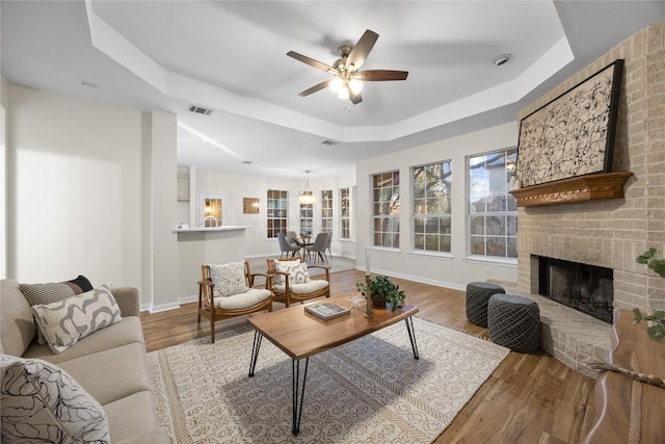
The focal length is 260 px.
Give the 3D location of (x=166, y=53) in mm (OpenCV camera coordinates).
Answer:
(-1684, -1710, 2688)

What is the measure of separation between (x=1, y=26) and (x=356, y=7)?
2.72 m

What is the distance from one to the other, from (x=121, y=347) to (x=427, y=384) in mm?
2150

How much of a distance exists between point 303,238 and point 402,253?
10.2 ft

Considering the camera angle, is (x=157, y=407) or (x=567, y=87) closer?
(x=157, y=407)

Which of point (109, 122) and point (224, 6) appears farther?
point (109, 122)

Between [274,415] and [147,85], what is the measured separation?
11.0ft

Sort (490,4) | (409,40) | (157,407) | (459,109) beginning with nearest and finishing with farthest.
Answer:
(157,407)
(490,4)
(409,40)
(459,109)

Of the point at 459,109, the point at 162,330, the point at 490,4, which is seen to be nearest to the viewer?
the point at 490,4

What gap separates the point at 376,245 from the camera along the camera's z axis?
6.21 meters

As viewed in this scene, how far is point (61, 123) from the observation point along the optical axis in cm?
310

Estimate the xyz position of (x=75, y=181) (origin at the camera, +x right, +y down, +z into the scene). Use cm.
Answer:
(-310, -49, 319)

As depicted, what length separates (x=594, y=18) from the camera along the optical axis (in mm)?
1987

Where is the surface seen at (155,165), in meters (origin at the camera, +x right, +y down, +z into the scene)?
(-2.34, -0.74, 3.49)

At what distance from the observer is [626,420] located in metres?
0.71

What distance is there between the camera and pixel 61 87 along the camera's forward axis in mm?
2934

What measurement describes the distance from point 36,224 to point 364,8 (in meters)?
4.08

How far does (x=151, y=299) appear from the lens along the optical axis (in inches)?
142

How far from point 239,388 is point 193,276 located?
2469 mm

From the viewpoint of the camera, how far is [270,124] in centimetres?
391

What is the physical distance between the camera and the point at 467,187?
179 inches

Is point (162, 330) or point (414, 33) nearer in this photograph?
point (414, 33)

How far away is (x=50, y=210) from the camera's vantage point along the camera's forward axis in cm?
305
